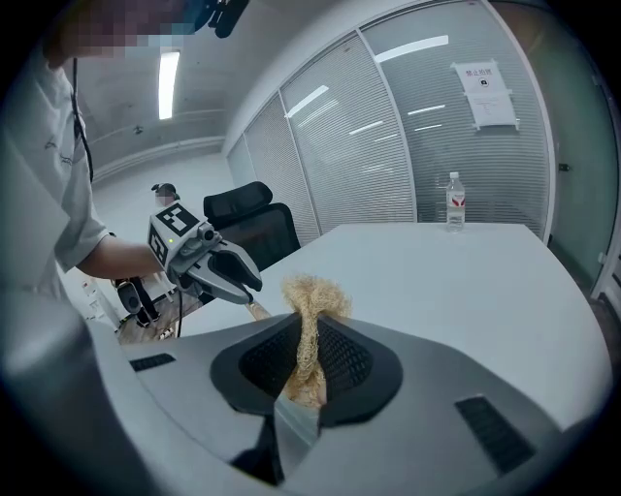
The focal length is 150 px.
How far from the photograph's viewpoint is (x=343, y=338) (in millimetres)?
70

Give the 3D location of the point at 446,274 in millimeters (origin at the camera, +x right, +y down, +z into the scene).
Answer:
(308, 69, 266)

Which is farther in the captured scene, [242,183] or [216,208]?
[242,183]

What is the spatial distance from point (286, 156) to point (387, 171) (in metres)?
1.069

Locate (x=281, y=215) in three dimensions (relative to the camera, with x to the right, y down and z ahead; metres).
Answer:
(-0.157, -0.149, 0.732)

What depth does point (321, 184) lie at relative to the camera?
1341 millimetres

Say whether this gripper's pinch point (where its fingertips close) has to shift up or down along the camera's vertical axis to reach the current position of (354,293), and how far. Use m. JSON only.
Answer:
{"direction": "down", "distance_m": 0.059}

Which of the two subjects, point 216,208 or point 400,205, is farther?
point 400,205

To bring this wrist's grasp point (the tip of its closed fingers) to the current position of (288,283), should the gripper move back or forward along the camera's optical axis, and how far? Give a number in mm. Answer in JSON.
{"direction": "forward", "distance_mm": 22}

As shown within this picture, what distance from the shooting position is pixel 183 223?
0.180 meters

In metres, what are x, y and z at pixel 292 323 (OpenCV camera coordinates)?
(-0.014, 0.054, 0.094)

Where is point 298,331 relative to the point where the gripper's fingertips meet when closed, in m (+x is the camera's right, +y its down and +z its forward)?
(-0.003, 0.011, -0.009)

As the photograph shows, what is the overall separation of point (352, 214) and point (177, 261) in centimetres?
126.8

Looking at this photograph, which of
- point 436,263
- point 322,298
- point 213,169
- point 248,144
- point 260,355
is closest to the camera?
point 260,355

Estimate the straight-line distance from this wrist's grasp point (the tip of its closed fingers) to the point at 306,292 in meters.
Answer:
0.019

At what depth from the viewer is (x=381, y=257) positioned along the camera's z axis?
0.426 meters

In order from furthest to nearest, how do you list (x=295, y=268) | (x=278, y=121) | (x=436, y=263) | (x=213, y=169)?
(x=213, y=169) > (x=278, y=121) > (x=295, y=268) > (x=436, y=263)

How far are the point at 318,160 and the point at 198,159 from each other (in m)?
2.518

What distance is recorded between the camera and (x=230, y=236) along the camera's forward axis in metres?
0.586

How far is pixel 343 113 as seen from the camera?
0.903 metres

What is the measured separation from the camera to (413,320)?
0.684ft

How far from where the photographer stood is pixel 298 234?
1.883 metres

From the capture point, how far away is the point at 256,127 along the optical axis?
5.035ft

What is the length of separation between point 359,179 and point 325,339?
121.2 centimetres

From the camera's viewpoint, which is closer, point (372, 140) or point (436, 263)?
point (436, 263)

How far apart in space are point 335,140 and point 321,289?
4.288 ft

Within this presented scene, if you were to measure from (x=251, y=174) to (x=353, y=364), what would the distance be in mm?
2466
